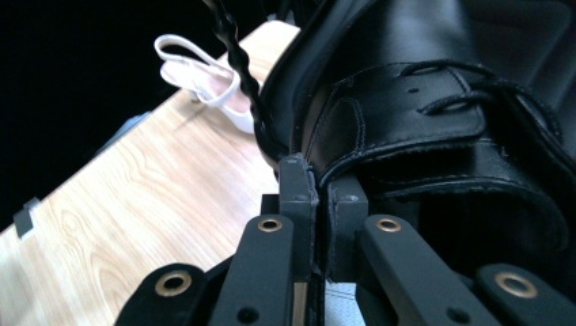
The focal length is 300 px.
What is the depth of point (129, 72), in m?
0.765
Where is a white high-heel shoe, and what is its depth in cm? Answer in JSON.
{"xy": [211, 80], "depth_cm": 42.0}
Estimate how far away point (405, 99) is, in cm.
9.4
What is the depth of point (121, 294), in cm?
32.8
